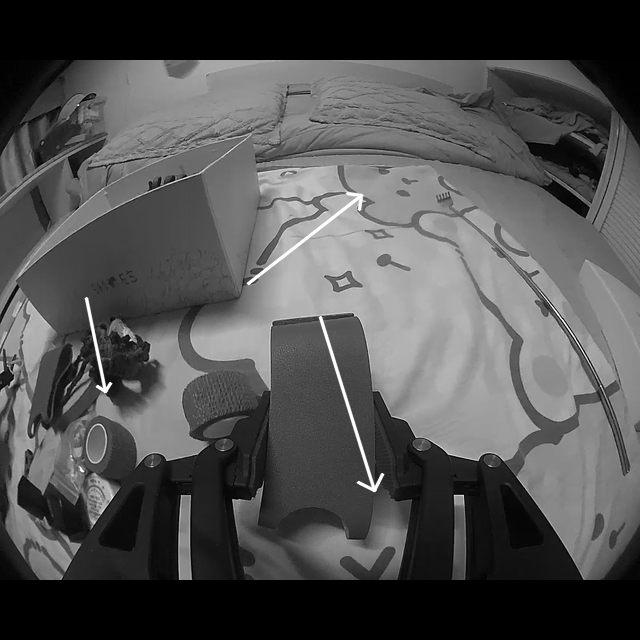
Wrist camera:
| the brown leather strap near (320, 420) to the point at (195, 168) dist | 42.3 cm |
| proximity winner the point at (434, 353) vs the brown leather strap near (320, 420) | the brown leather strap near (320, 420) |
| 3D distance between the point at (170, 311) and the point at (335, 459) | 20.3 cm |
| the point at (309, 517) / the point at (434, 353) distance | 13.8 cm |
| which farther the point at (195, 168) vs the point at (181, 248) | the point at (195, 168) |
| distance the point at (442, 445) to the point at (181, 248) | 22.9 cm |
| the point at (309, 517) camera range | 10.6 cm |
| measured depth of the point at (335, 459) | 8.8 cm |
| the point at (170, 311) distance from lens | 20.4 cm |
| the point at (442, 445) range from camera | 12.7 cm |
